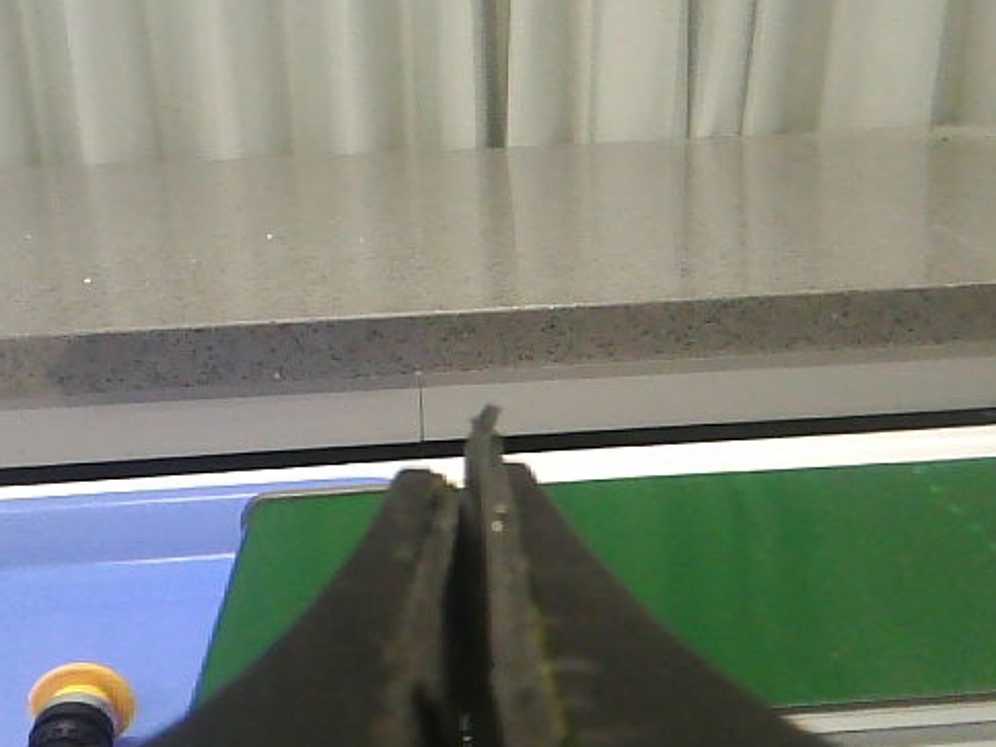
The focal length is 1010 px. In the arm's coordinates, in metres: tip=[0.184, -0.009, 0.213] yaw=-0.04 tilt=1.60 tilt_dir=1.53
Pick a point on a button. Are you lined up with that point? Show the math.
Button: pixel (105, 686)
Going straight down, the gripper lands: below the image
Error right in the image ≈ -0.135 m
Error up in the image ≈ 0.224 m
Image right, in the arm's axes = (cos(yaw), sin(yaw)) = (cos(-0.04), sin(-0.04)) = (0.999, -0.040)
Image up, in the arm's axes = (-sin(yaw), cos(yaw)) = (0.040, 0.999)
Move = error right × image right + error up × image up = -0.135 × (0.999, -0.040) + 0.224 × (0.040, 0.999) = (-0.126, 0.229) m
Goal = tip + move = (0.184, -0.009) + (-0.126, 0.229) = (0.058, 0.220) m
Length of the move = √((-0.126)² + 0.229²) = 0.261 m
Lined up (within 0.02 m)? 0.261 ≥ 0.02, so no
